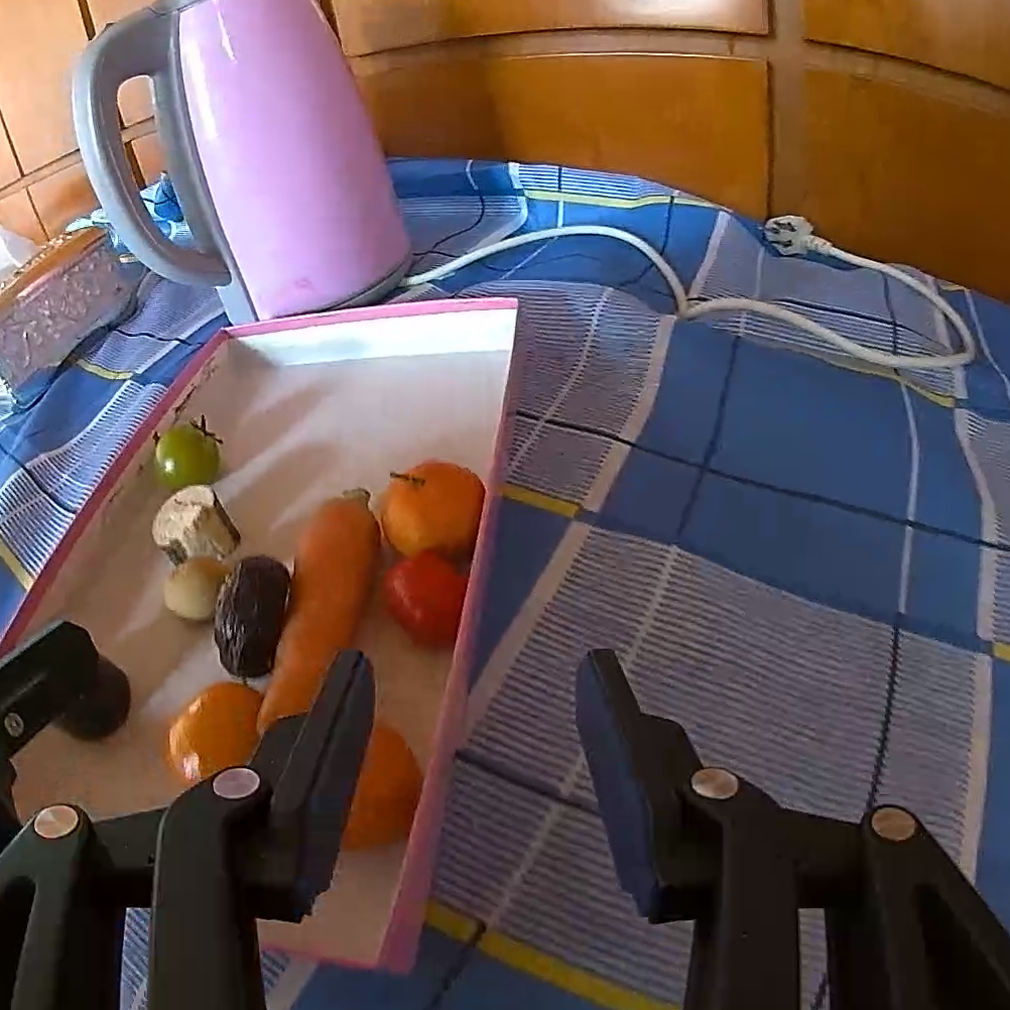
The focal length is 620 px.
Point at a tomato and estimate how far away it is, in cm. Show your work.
Position in the image: (422, 589)
Edge pixels: (401, 625), (456, 570)
Span in pixels = √((456 - 401)² + (625 - 570)²) = 78 px
Physical span ≈ 2.5 cm
Depth = focal length · physical span / span in pixels = 620 · 2.5 / 78 = 19.9 cm
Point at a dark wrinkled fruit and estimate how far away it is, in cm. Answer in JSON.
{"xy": [248, 621], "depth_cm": 18.2}
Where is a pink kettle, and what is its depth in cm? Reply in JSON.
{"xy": [276, 170], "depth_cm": 31.2}
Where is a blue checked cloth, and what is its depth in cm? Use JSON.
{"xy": [993, 598], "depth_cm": 17.9}
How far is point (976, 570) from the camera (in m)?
0.188
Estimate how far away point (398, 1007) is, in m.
0.122
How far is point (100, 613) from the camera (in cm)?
23.2
